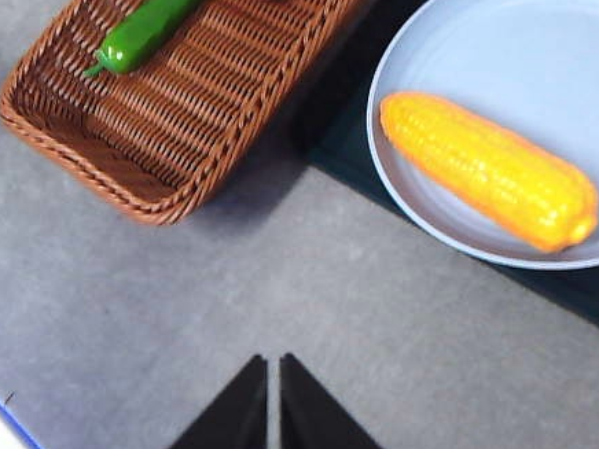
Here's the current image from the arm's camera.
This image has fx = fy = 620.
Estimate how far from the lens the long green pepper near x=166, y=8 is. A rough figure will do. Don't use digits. Four hundred fifty-three millimetres.
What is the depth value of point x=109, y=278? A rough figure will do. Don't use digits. Four hundred twenty-five millimetres.
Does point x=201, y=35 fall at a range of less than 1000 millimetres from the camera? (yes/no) Yes.
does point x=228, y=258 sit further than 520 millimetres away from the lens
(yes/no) No.
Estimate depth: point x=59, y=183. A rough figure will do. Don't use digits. Four hundred sixty-nine millimetres.
